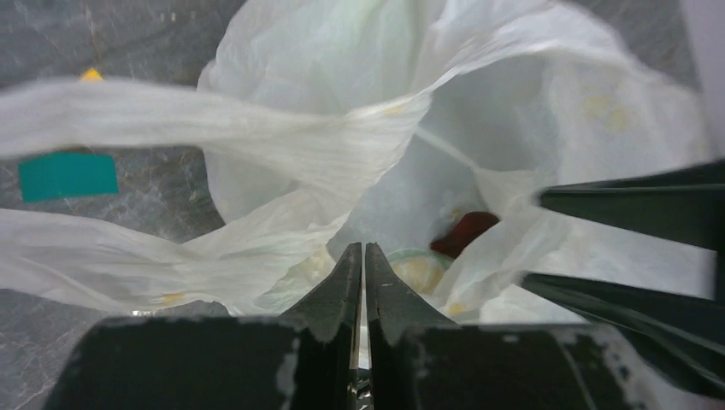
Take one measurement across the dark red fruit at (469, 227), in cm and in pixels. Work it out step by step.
True size ≈ 5.8 cm
Edges: (440, 252), (488, 212)
Size in the image = √((488 - 440)² + (252 - 212)²) = 62 px
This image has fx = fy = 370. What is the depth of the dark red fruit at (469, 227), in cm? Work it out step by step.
Distance = focal length × true size / size in the image = 370 × 5.8 / 62 = 34.6 cm
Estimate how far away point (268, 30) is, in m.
0.221
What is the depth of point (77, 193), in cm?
22.7
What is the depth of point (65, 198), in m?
0.233
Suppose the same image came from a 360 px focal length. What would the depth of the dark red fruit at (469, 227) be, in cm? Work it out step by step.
Distance = focal length × true size / size in the image = 360 × 5.8 / 62 = 33.7 cm
